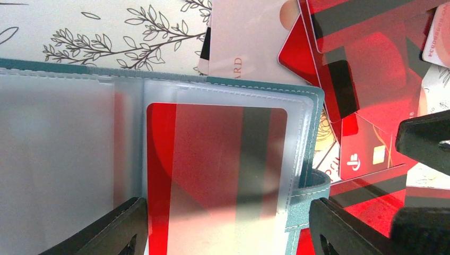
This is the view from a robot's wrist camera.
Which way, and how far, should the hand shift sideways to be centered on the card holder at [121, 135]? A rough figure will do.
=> Left by 4 cm
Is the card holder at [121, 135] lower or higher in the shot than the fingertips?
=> Higher
